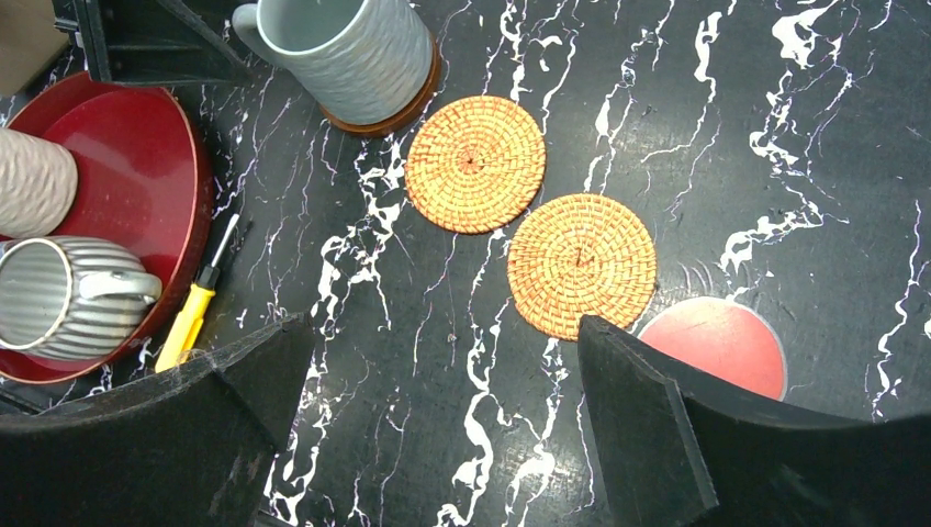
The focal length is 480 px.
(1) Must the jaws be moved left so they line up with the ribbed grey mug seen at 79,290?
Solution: Yep.
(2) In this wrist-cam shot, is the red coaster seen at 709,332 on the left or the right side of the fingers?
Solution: right
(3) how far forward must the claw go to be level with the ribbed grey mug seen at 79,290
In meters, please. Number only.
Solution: 0.131
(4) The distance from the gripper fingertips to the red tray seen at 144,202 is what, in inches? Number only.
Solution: 16.8
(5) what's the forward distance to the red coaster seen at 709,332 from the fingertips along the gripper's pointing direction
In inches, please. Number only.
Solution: 2.8
